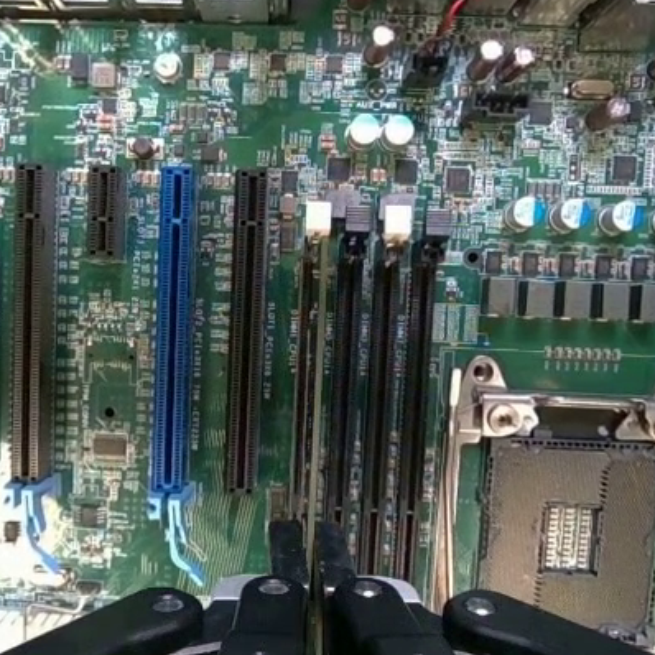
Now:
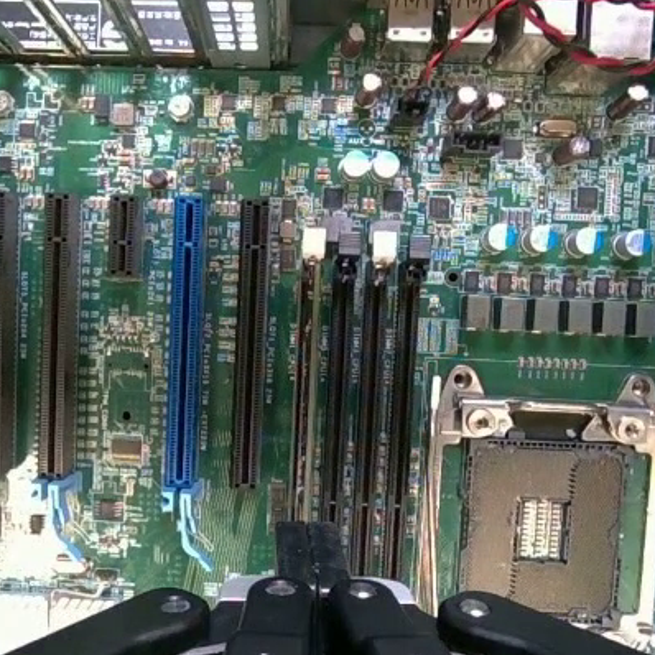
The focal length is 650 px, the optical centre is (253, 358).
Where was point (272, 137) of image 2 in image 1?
[270, 100]
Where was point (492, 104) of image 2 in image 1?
[520, 60]
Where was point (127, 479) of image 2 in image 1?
[111, 482]
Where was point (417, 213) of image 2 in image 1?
[433, 185]
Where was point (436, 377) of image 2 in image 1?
[454, 369]
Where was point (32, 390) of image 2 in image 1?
[4, 385]
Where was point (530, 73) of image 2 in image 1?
[561, 26]
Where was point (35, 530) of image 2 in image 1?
[10, 538]
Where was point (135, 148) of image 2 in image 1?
[117, 114]
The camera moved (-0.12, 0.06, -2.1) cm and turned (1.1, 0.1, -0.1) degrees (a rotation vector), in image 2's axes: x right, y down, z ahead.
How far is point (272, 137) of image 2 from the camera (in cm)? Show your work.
In image 1: (270, 100)
Lens distortion: small
With the camera's turn undone = (270, 100) rotated by (-1.1, -0.1, 0.1) degrees = (269, 114)
Parallax in y = 114 - 137 = -23 px
Pixels from centre = 114 - 358 = -244 px
Depth = (focal length * move down - pixels from centre * move ahead) / parallax = (650 * 0.06 - (-244) * (-2.1)) / (-23) = (39 - 512.4) / (-23) = -473.4 / (-23) = 20.6 cm
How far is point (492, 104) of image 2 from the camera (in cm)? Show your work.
In image 1: (520, 60)
Lens distortion: small
With the camera's turn undone = (520, 60) rotated by (-1.1, -0.1, 0.1) degrees = (517, 76)
Parallax in y = 76 - 104 = -28 px
Pixels from centre = 76 - 358 = -282 px
Depth = (focal length * move down - pixels from centre * move ahead) / parallax = (650 * 0.06 - (-282) * (-2.1)) / (-28) = (39 - 592.2) / (-28) = -553.2 / (-28) = 19.8 cm
